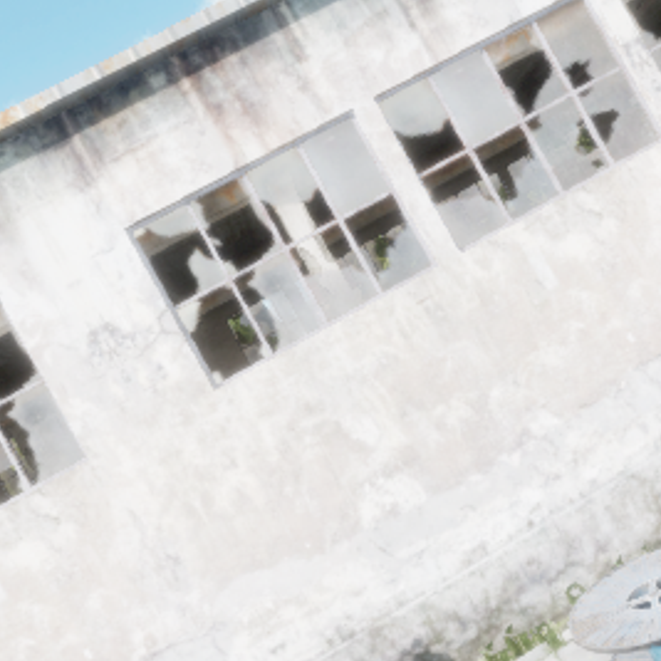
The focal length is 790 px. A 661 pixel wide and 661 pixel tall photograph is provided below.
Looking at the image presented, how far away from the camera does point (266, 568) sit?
11227 mm

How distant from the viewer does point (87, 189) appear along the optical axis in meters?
11.4

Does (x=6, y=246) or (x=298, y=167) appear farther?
(x=298, y=167)

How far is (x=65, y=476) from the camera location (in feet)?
36.6

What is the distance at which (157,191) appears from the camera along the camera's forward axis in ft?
37.5

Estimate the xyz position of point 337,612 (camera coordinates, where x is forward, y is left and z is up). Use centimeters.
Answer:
(1125, -12, -401)

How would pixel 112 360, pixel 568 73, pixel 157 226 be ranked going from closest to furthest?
1. pixel 112 360
2. pixel 157 226
3. pixel 568 73

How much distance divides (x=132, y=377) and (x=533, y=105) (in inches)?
951

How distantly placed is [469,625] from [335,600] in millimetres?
1973

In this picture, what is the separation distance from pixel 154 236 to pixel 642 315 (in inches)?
329

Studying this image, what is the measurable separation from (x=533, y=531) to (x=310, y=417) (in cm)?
366

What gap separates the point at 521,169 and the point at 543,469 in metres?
32.7

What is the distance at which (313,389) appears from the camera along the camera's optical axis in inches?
449

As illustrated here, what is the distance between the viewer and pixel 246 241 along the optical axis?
28.5 m

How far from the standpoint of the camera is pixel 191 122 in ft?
37.8

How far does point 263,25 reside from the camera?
11.7 m

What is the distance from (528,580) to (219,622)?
14.7 feet

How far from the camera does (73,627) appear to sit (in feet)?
36.2

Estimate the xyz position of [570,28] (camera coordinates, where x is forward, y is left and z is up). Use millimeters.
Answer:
(15074, -4609, 5786)

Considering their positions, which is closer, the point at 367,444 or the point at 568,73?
the point at 367,444

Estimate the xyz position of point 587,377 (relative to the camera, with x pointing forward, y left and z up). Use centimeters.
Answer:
(1164, -383, -69)

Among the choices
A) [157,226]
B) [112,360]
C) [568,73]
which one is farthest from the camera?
[568,73]

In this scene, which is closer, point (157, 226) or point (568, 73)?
point (157, 226)
